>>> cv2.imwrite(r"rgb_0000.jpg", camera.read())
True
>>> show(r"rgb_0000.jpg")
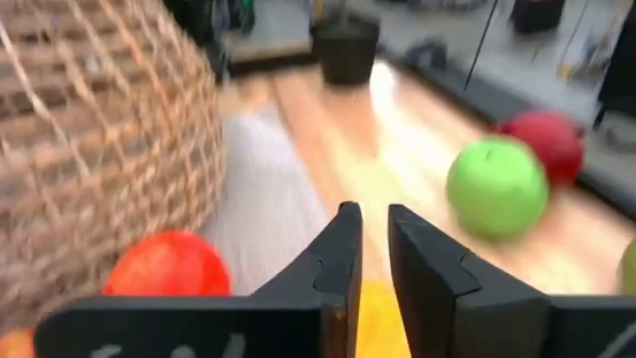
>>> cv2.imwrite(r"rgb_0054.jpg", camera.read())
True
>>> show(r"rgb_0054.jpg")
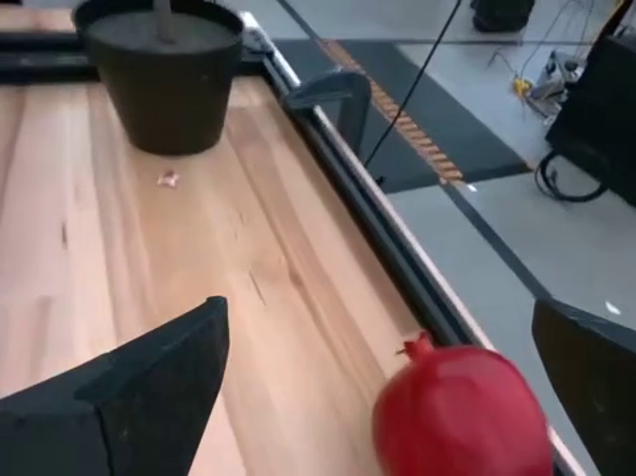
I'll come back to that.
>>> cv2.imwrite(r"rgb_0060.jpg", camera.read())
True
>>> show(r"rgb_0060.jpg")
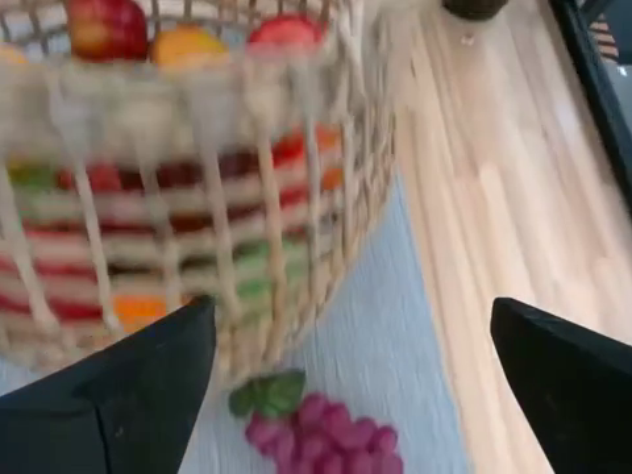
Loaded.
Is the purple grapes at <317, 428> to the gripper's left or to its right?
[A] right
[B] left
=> B
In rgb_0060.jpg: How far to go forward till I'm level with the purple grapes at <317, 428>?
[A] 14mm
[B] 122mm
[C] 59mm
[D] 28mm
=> B
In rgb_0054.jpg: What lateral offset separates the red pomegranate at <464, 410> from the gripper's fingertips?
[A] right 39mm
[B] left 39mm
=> A
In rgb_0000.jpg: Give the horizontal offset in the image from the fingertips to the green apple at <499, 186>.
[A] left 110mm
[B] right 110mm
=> B
